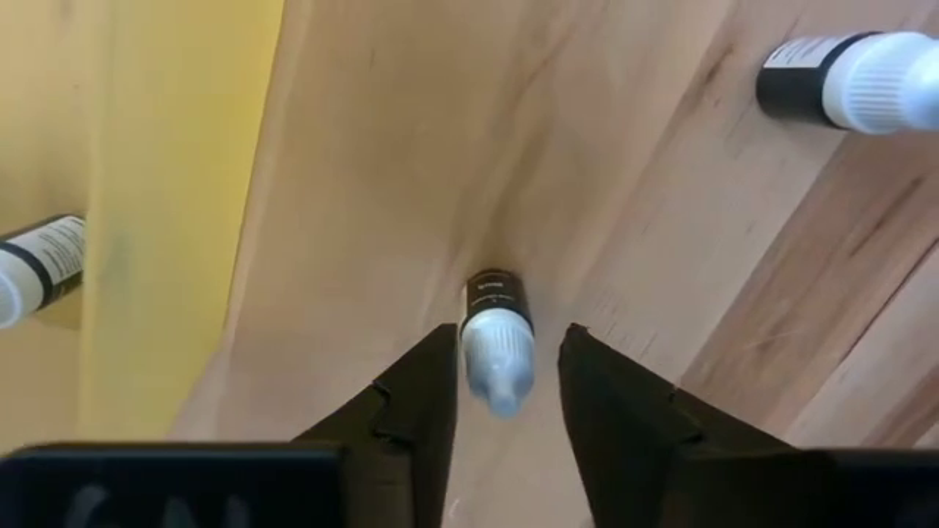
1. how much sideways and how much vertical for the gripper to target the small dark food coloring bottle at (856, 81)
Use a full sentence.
For the TCP to aim directly at the small dark food coloring bottle at (856, 81), the required in-plane correction is 5.9 cm right and 5.8 cm up.
